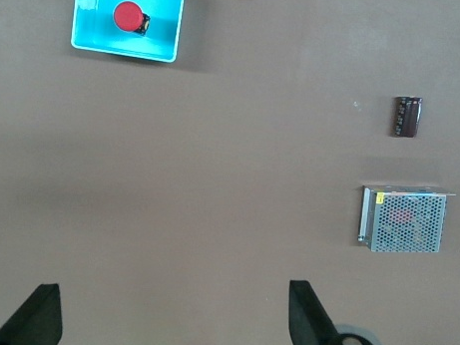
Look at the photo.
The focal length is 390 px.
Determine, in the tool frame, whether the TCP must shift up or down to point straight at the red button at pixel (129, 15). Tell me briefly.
Go up.
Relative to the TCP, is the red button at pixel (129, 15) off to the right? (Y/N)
N
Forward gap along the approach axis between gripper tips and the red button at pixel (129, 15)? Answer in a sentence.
The forward offset of the red button at pixel (129, 15) from the gripper's fingertips along the gripper's axis is 36.3 centimeters.
